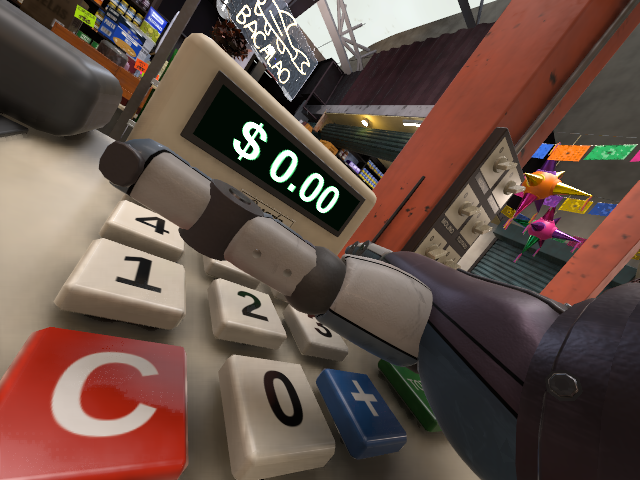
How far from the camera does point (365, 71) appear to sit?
18.159 feet

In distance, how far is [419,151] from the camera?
2.085ft

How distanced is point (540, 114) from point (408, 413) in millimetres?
717

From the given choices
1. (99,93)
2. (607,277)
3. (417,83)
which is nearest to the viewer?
(99,93)

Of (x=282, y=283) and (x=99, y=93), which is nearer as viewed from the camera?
(x=282, y=283)

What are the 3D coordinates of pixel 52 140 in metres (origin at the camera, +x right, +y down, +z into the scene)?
(-0.159, -0.059, 0.148)

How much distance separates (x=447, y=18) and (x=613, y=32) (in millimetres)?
12557

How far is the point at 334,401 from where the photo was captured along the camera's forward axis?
0.296ft

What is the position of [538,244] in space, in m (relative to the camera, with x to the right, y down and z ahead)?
(3.761, 0.077, 4.282)

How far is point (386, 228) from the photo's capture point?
1.986 feet

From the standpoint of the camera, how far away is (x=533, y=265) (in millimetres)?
4426

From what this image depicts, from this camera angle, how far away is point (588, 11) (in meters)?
0.496

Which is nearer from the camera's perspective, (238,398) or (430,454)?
(238,398)

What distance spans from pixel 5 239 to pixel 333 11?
1666.1cm

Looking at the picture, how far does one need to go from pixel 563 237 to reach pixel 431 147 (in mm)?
4294

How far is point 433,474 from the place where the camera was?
0.335 ft

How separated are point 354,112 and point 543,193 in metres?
3.398

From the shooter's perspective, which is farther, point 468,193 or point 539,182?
point 539,182

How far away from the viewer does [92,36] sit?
11.973 feet

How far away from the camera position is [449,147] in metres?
0.575

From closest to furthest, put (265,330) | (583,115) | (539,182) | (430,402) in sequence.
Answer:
(430,402) → (265,330) → (539,182) → (583,115)

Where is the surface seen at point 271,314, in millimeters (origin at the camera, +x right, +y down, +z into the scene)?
(-21, 33, 109)

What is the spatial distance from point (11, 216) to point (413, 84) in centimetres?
505.1
